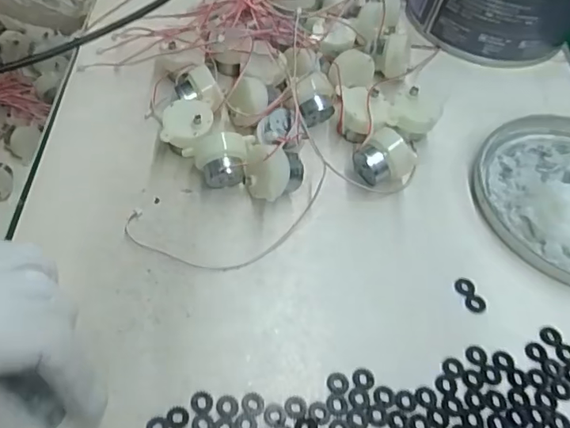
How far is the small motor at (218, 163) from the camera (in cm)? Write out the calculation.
Edge pixels: (192, 156), (248, 156)
Physical size ≈ 3.4 cm
Apparent size = 248 - 192 = 56 px
Focal length ≈ 520 px
Distance from the camera = focal length · physical size / apparent size = 520 · 3.4 / 56 = 31.6 cm
